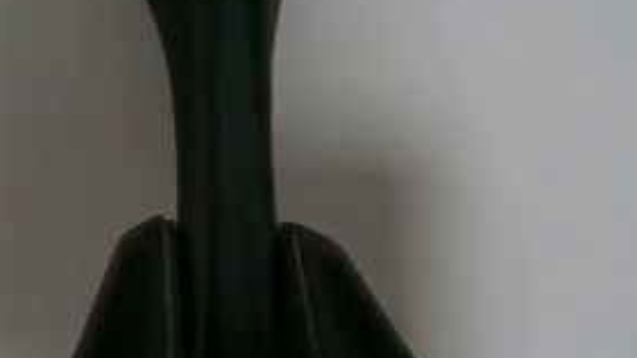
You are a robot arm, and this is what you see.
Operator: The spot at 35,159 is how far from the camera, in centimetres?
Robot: It's about 18.1 cm away.
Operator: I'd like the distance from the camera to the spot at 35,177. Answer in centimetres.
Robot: Roughly 18.1 cm.
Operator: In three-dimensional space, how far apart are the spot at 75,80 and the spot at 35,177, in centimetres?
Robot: My estimate is 2.7 cm.
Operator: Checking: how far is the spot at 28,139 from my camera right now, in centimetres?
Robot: I'd estimate 18.1 cm.
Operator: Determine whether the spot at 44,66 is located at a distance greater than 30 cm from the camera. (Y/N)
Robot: N.
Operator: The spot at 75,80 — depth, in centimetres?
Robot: That's 18.4 cm.
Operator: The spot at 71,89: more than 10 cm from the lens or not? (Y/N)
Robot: Y.
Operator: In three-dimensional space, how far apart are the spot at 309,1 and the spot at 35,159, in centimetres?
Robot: Just about 7.7 cm.
